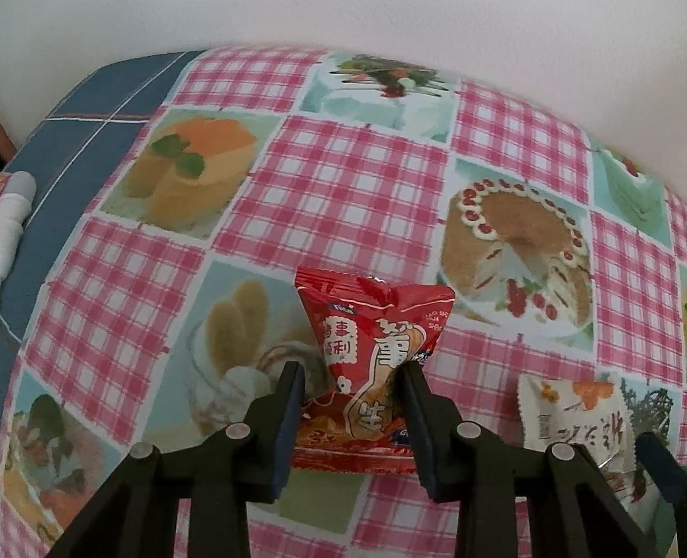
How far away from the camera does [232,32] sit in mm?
286

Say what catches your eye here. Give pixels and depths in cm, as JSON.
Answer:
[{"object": "table", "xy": [350, 190], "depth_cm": 19.9}, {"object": "red snack packet", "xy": [377, 342], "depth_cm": 10.7}]

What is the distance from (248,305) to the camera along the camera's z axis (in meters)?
0.166

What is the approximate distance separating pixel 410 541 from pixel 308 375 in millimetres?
100

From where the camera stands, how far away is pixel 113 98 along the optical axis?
0.271 meters

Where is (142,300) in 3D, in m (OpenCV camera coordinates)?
(-0.119, 0.012, 0.165)

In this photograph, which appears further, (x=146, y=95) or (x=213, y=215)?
(x=146, y=95)

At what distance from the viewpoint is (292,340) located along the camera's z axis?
0.159m

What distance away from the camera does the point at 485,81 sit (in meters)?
0.257

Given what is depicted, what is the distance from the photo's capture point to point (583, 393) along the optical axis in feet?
0.422

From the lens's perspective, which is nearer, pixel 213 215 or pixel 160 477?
pixel 160 477

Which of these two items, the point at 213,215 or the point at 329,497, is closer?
the point at 329,497

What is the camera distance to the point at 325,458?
0.112 m

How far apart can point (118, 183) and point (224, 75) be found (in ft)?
0.439

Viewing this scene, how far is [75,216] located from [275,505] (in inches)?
10.07

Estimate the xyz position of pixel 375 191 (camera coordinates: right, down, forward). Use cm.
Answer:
(2.0, -5.5, 19.8)

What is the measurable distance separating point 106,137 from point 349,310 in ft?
1.019

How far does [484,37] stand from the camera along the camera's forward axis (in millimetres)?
219
